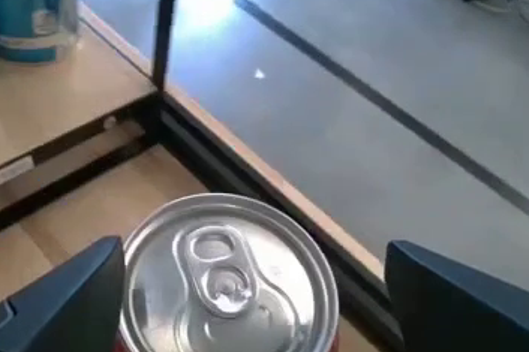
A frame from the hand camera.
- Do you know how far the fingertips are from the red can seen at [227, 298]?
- Approximately 15 mm.
